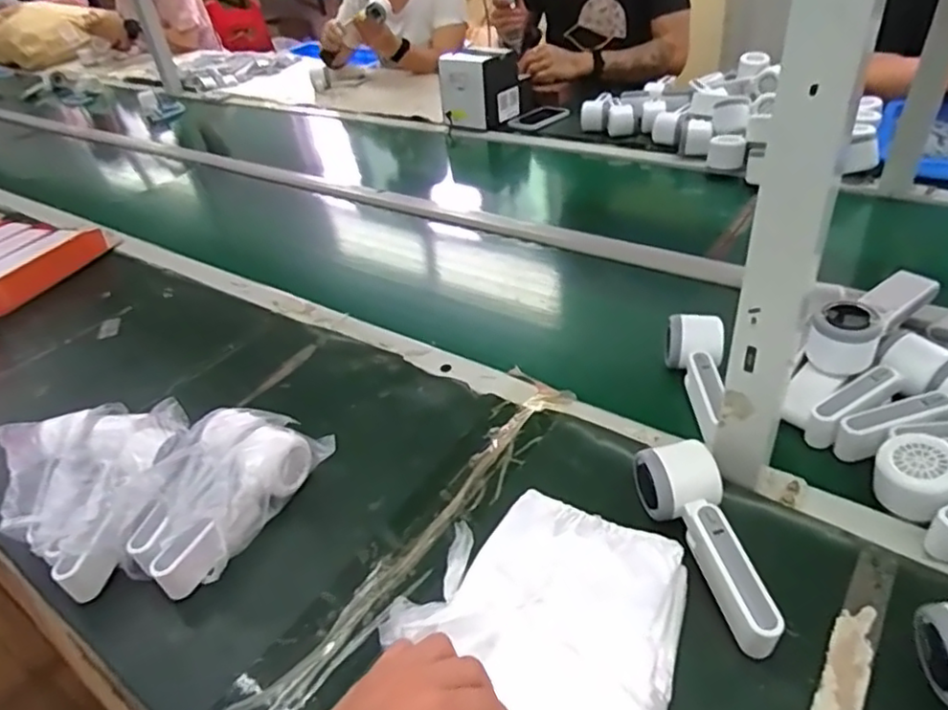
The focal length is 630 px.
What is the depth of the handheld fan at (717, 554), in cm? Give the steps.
Edge pixels: (663, 445), (757, 660)
Physical size ≈ 17.8 cm
Size in pixels = sqrt((757 - 663)^2 + (660 - 445)^2) = 235 px
Depth = focal length * physical size / size in pixels = 630 * 17.8 / 235 = 47.7 cm
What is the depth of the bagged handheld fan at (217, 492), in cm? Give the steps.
Edge pixels: (291, 417), (146, 575)
Physical size ≈ 19.6 cm
Size in pixels = sqrt((291 - 146)^2 + (575 - 417)^2) = 214 px
Depth = focal length * physical size / size in pixels = 630 * 19.6 / 214 = 57.7 cm
